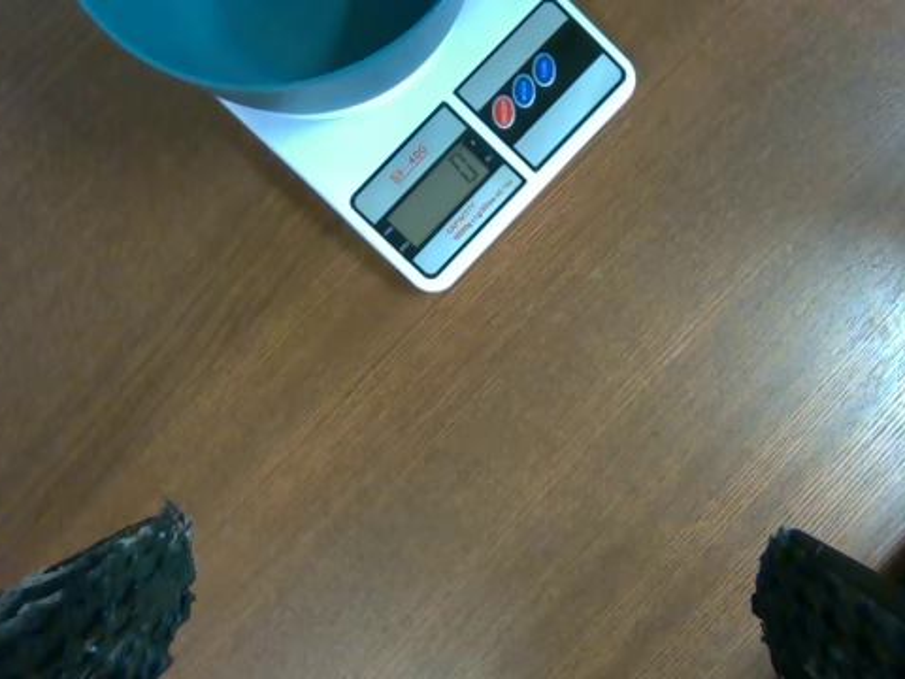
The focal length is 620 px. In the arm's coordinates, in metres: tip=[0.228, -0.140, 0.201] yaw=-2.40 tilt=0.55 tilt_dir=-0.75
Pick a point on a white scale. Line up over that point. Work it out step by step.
White scale: at (432, 161)
Going straight down, the gripper lands at: (503, 446)
Gap right in the picture: about -0.036 m
Gap up in the picture: about 0.137 m
Picture right, in the arm's axes = (cos(yaw), sin(yaw)) = (cos(-2.40), sin(-2.40)) = (-0.737, -0.675)
Picture up, in the arm's axes = (-sin(yaw), cos(yaw)) = (0.675, -0.737)
Move = gap right * picture right + gap up * picture up = -0.036 * (-0.737, -0.675) + 0.137 * (0.675, -0.737) = (0.119, -0.077) m
Goal = tip + move = (0.228, -0.140) + (0.119, -0.077) = (0.347, -0.217) m
Distance to move = sqrt(0.119^2 + (-0.077)^2) = 0.142 m
Lined up already (within 0.02 m)? 0.142 >= 0.02, so no
